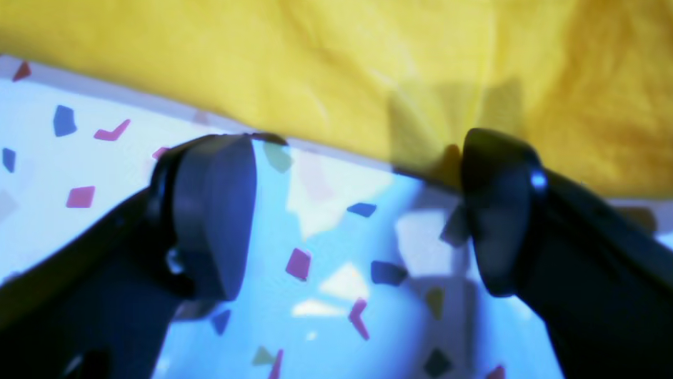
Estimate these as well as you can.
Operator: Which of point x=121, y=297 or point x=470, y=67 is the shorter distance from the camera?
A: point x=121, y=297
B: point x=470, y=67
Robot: A
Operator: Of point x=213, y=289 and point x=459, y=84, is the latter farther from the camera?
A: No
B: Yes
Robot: B
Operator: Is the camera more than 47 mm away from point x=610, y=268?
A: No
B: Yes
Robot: B
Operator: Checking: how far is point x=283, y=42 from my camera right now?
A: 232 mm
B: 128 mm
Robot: B
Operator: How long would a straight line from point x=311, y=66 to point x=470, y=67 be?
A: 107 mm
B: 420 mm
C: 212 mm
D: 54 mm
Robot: D
